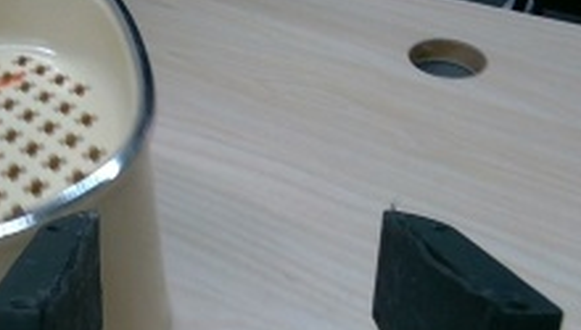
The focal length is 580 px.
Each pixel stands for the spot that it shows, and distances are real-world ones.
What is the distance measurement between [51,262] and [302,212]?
23.0 cm

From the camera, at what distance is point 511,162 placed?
342mm

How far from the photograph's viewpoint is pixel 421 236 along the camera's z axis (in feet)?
0.303

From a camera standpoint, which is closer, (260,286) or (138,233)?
(138,233)

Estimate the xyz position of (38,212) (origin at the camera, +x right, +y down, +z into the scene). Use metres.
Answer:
(-0.053, 0.010, 0.113)

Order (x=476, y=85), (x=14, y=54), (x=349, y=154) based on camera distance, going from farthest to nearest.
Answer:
(x=476, y=85), (x=349, y=154), (x=14, y=54)

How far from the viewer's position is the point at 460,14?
46.4 cm

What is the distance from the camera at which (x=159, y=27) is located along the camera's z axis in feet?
1.441

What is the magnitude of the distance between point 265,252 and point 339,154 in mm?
85

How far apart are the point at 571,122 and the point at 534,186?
6.6 cm

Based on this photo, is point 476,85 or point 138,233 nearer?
point 138,233

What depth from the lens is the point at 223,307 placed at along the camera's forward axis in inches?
10.11

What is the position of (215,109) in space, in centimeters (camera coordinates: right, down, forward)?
(-4.9, -3.5, 36.6)

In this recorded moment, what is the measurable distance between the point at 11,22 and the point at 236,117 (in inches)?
6.58

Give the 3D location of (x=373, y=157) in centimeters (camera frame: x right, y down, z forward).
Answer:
(4.5, -0.4, 33.9)

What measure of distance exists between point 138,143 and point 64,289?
81mm

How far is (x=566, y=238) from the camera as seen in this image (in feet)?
0.989

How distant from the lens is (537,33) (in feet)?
1.468

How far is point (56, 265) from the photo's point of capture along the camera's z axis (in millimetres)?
76

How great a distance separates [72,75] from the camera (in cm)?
20.6

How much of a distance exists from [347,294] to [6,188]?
0.530 feet

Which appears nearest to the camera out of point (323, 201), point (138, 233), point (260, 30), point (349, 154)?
point (138, 233)

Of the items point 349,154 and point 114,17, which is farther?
point 349,154
